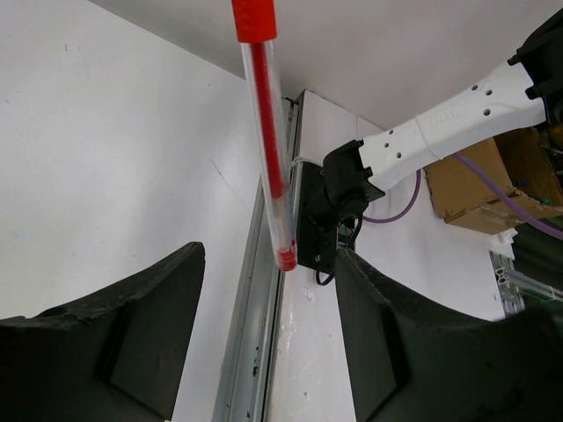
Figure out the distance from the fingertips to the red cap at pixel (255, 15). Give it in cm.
approximately 9.5 cm
